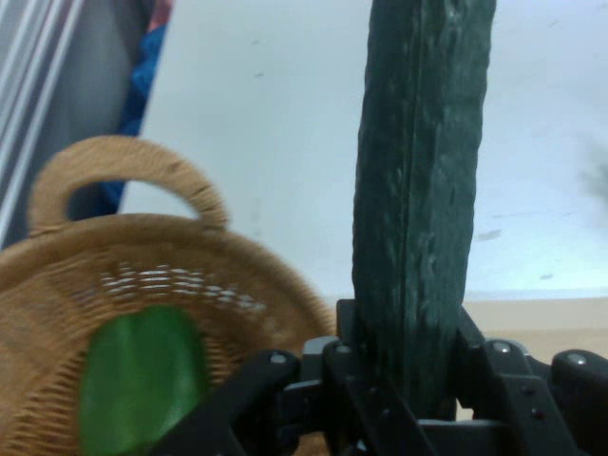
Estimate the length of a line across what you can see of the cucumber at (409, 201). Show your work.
Physical size ≈ 2.9 cm
Edge pixels: (354, 196), (473, 208)
Apparent size = √((473 - 354)² + (208 - 196)²) = 120 px
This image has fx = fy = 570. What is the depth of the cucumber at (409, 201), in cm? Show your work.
Depth = focal length × physical size / apparent size = 570 × 2.9 / 120 = 13.8 cm
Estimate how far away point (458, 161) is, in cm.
13.6
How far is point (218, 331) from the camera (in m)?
0.350
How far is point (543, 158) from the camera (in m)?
0.439
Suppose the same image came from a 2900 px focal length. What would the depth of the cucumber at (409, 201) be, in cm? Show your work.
Depth = focal length × physical size / apparent size = 2900 × 2.9 / 120 = 70.1 cm
